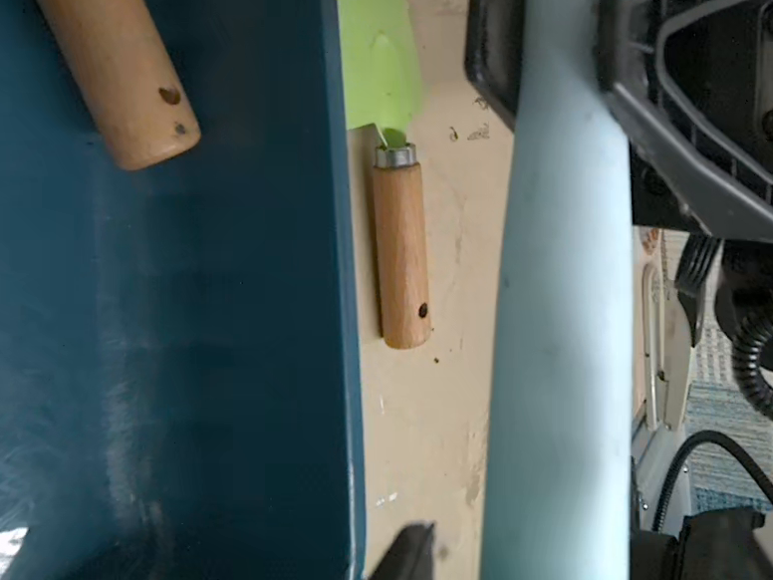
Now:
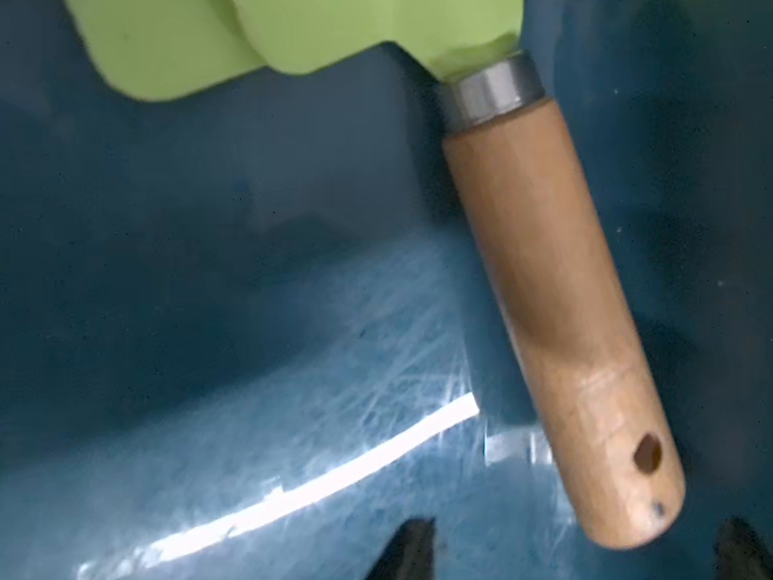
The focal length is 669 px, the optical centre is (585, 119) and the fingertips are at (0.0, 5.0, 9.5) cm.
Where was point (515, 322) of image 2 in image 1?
[49, 0]
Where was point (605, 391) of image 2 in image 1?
[131, 43]
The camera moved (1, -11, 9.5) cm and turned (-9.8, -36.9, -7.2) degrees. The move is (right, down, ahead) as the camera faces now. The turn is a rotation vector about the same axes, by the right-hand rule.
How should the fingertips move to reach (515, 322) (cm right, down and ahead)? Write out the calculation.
In image 1: (49, 0)
Lens distortion: small
With the camera's turn undone = (49, 0) rotated by (9.8, 36.9, 7.2) degrees = (575, -116)
Disparity in y = -116 - 322 = -438 px
Pixels from centre = -116 - 119 = -235 px
Depth = (focal length * move down - pixels from centre * move ahead) / disparity = (669 * (-11) - (-235) * 9.5) / (-438) = (-7359 - (-2232.5)) / (-438) = -5126.5 / (-438) = 11.7 cm
Right of the camera ~ -1.2 cm
Down from the camera ~ 3.3 cm
From the fingertips = (right, down, depth) - fingertips = (-1.2, 3.3, 11.7) - (0.0, 5.0, 9.5) = (-1.2, -1.7, 2.2) cm
Between the fingers? no
